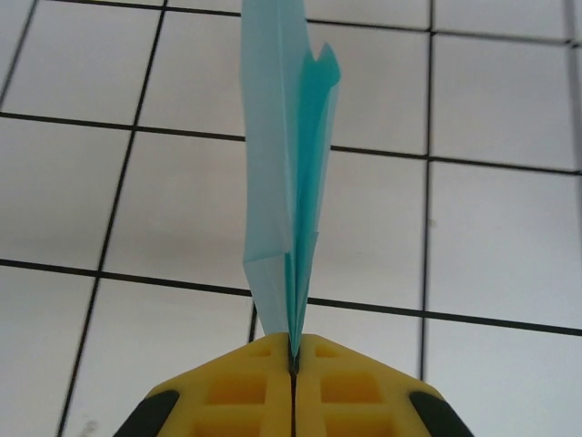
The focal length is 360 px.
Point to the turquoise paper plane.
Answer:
(289, 182)

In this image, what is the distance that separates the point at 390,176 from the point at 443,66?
93mm

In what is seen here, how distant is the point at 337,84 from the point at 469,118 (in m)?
0.093

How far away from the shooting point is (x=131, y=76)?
25.6 centimetres

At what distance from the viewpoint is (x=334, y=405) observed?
6.0 centimetres

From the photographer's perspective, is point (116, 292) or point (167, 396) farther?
point (116, 292)

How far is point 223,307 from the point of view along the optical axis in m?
0.216

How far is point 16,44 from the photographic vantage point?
265mm

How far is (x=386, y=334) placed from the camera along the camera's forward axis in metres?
0.210

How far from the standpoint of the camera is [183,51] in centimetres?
26.0

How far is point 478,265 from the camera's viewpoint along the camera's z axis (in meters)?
0.219

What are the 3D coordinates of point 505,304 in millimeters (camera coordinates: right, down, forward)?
(129, 50, 213)

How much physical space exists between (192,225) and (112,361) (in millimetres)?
92

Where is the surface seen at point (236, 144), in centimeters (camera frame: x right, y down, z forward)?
(-3.5, -5.1, 24.1)

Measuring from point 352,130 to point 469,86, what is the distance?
0.294 feet

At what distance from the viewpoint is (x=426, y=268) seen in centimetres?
21.9

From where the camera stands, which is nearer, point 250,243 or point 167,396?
point 167,396

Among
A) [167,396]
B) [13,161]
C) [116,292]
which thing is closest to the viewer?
[167,396]
